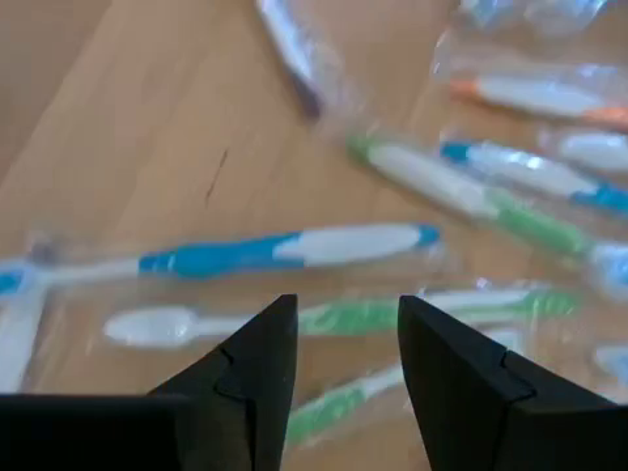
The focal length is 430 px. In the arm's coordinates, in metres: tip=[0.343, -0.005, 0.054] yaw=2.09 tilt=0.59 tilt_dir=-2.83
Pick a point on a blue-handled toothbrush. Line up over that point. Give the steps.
Blue-handled toothbrush: at (13, 283)
Spot straight below the gripper: (317, 320)
Offset right in the picture ≈ -0.104 m
Offset up in the picture ≈ 0.012 m
Picture right, in the arm's axes = (cos(yaw), sin(yaw)) = (cos(2.09), sin(2.09)) = (-0.496, 0.868)
Picture up, in the arm's axes = (-sin(yaw), cos(yaw)) = (-0.868, -0.496)
Move = offset right × picture right + offset up × picture up = -0.104 × (-0.496, 0.868) + 0.012 × (-0.868, -0.496) = (0.041, -0.096) m
Target = tip + move = (0.343, -0.005) + (0.041, -0.096) = (0.384, -0.101) m
Distance to move = √(0.041² + (-0.096)²) = 0.104 m
Lined up before the move (within 0.02 m)? 0.104 ≥ 0.02, so no
